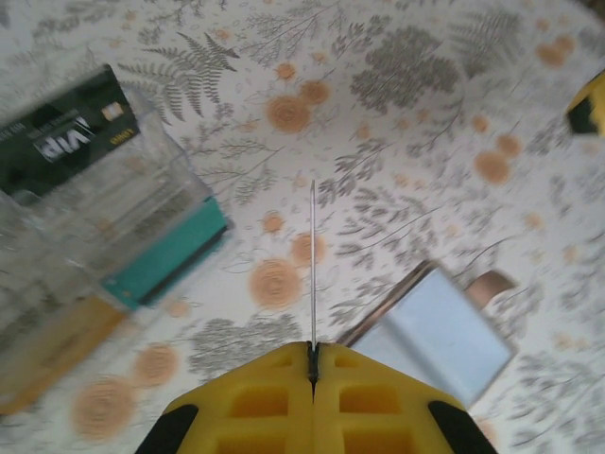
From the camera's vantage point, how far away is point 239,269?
30.2 cm

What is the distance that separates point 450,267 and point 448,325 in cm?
5.6

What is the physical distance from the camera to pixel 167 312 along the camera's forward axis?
0.917ft

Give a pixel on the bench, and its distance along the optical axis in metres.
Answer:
(425, 113), 0.399 metres

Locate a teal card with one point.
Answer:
(165, 256)

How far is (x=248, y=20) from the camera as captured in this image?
409 mm

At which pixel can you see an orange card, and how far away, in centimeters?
(46, 351), 22.4 centimeters

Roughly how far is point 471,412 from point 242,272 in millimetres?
213

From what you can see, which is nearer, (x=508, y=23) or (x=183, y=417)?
(x=183, y=417)

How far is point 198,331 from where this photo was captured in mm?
278

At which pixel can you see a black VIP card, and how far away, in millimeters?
(67, 141), 217 millimeters

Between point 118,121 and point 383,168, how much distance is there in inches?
9.23

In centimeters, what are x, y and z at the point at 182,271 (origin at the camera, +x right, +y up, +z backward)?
(-9.5, -3.4, -28.4)

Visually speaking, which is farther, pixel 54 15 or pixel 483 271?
pixel 54 15

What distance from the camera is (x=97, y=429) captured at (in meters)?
0.24

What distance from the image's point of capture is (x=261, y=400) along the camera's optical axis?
0.07 metres

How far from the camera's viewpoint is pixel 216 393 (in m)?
0.07

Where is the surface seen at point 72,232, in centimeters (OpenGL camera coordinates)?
(-18.3, -0.4, -28.7)

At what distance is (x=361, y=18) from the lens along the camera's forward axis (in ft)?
1.45

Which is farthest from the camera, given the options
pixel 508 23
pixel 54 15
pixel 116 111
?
pixel 508 23

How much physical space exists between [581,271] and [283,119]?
328 mm

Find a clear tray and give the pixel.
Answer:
[95,218]
